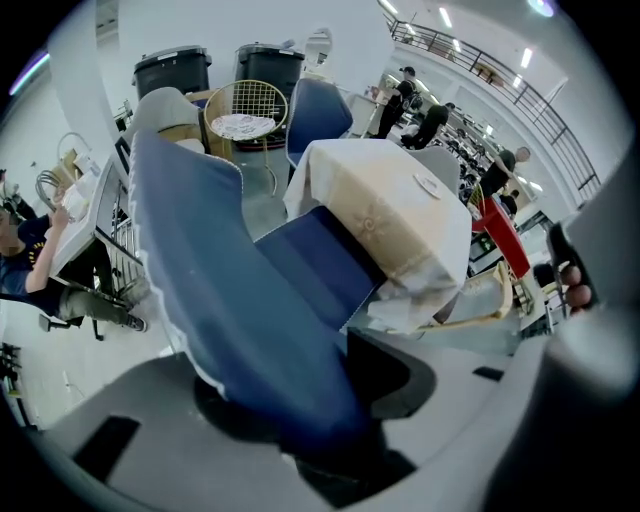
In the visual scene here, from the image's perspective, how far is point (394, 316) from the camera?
0.494m

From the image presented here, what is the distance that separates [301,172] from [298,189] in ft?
0.230

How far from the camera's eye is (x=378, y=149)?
51.1 centimetres

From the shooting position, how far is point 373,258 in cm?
45.8

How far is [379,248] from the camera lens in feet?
1.389

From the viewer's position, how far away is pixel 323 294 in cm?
43.4

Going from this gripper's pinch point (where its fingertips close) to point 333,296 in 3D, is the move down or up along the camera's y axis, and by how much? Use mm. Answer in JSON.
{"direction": "down", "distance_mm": 69}

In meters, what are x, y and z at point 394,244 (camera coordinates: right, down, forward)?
(0.210, -0.030, 0.378)

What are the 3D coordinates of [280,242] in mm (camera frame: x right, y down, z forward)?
(-116, -43, 476)

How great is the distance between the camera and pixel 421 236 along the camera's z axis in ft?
1.071

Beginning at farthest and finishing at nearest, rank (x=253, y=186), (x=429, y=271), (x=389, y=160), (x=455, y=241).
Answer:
(x=253, y=186)
(x=389, y=160)
(x=455, y=241)
(x=429, y=271)

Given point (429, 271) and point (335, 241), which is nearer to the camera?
point (429, 271)

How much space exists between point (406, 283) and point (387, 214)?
206mm

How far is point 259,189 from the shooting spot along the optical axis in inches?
43.36

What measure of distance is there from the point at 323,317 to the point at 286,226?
319mm

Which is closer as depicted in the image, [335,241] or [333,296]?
[333,296]

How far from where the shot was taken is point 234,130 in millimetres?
675

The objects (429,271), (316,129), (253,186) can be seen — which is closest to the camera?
(429,271)

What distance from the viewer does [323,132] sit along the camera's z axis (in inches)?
26.35

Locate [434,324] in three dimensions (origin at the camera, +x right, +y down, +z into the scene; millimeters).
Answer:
(526, 308, 537)

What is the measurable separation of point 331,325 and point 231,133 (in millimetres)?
1061

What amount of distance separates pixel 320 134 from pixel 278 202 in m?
0.569

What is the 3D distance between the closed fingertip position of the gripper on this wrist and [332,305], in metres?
0.330

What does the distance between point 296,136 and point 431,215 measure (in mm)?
685

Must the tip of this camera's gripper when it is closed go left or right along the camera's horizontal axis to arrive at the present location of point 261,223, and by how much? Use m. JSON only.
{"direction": "left", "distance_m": 0.378}

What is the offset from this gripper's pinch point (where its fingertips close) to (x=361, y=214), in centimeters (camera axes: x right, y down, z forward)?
(12.0, -17.1, 30.3)

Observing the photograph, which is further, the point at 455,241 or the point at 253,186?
the point at 253,186
